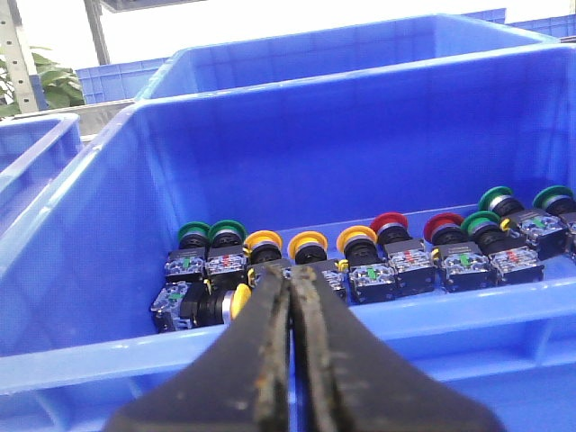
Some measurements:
What is the depth value of the spot at (105, 87)? Roughly is fine.
1424 millimetres
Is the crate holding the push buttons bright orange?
No, the crate holding the push buttons is blue.
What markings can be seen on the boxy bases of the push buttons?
The bases have small red or green marks on them.
Can you tell if the spot at (443, 21) is more than 300 millimetres away from the camera? (Y/N)
Y
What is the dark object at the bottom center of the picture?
It is the gripper, with its two dark fingers close together.
